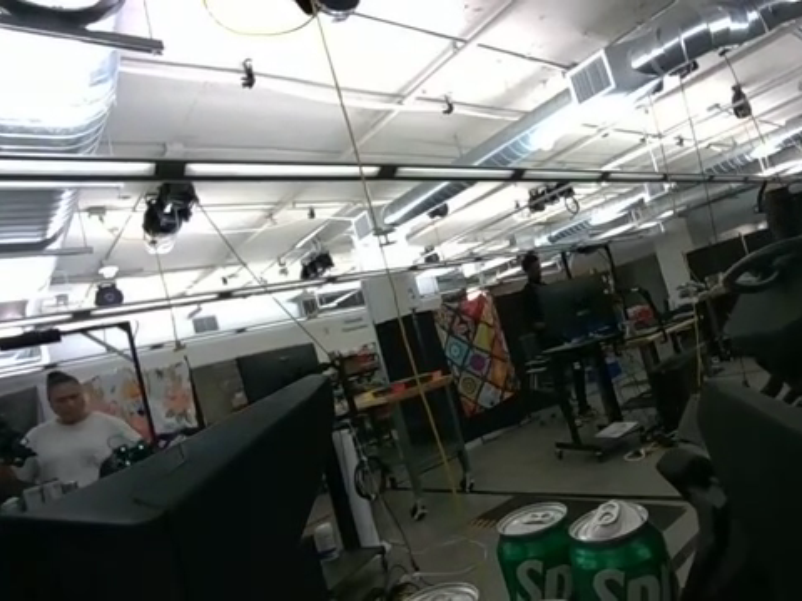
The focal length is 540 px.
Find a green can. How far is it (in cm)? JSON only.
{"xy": [622, 566], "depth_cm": 33.2}
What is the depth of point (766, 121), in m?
5.125
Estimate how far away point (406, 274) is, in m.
5.545
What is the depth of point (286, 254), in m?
5.369
